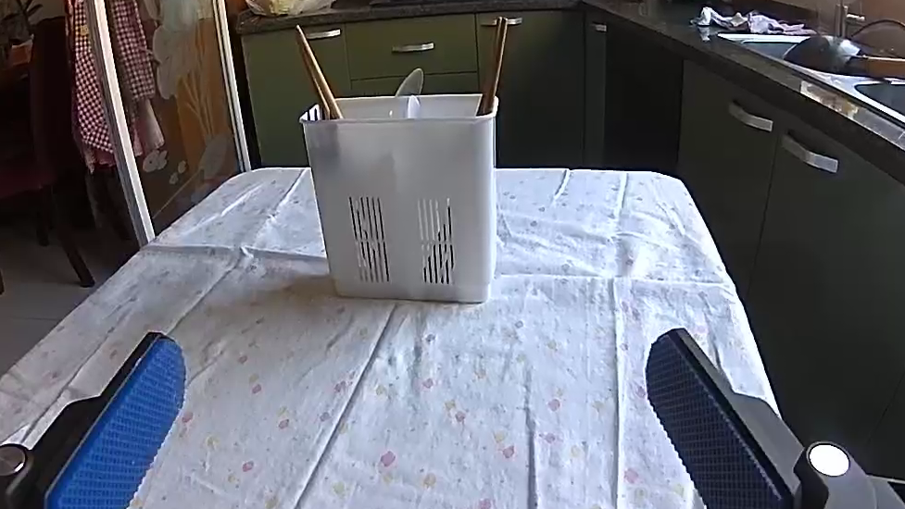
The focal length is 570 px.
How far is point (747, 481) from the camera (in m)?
0.069
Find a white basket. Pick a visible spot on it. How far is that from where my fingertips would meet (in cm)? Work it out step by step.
Where the fingertips would meet: at (413, 342), depth ≈ 12.9 cm
White basket: at (405, 193), depth ≈ 41.9 cm
Ahead = object depth - fingertip depth = 41.9 - 12.9 = 29.0 cm
Right of the fingertips ≈ -0.3 cm
Down from the fingertips ≈ -3.0 cm
Total distance = √(ahead² + right² + down²) = √(29.0² + (-0.3)² + (-3.0)²) = 29.2 cm
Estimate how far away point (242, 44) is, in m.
2.013
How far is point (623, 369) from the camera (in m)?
0.359
